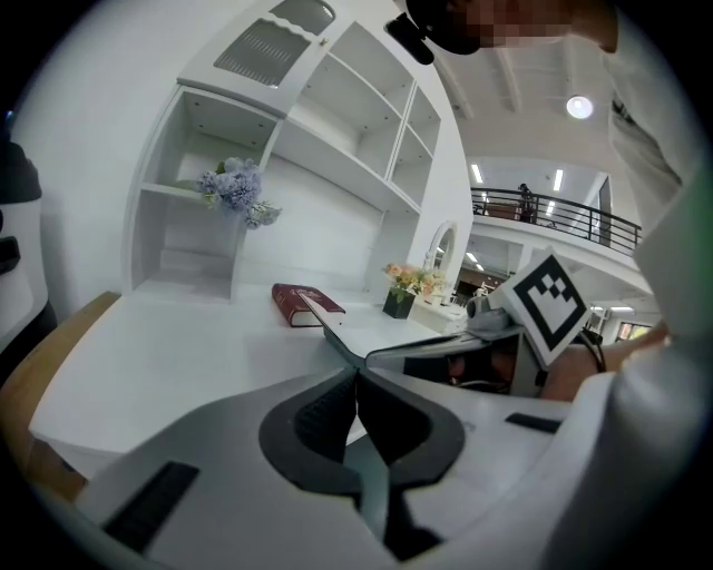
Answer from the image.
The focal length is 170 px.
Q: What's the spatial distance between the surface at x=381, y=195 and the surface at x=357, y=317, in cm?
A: 54.9 centimetres
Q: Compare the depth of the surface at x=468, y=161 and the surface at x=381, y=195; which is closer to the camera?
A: the surface at x=381, y=195
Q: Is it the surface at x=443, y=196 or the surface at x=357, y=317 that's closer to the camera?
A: the surface at x=357, y=317
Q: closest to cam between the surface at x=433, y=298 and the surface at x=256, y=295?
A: the surface at x=256, y=295
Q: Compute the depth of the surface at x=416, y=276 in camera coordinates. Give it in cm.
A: 55.8 centimetres
